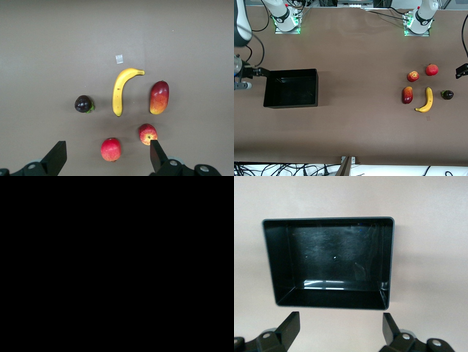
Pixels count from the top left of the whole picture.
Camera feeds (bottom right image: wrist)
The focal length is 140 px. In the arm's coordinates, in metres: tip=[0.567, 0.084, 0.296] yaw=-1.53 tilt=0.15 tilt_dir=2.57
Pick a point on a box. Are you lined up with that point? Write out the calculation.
Box: pixel (333, 301)
Going straight down, the gripper lands at: (355, 262)
Error right in the picture ≈ -0.059 m
Error up in the picture ≈ -0.096 m
Picture right, in the arm's axes = (cos(yaw), sin(yaw)) = (cos(-1.53), sin(-1.53)) = (0.041, -0.999)
Picture up, in the arm's axes = (-sin(yaw), cos(yaw)) = (0.999, 0.041)
Move = error right × picture right + error up × picture up = -0.059 × (0.041, -0.999) + (-0.096) × (0.999, 0.041) = (-0.098, 0.055) m
Target = tip + move = (0.567, 0.084) + (-0.098, 0.055) = (0.469, 0.139) m
Distance to move = √((-0.098)² + 0.055²) = 0.112 m
Lined up (within 0.02 m)? 0.112 ≥ 0.02, so no
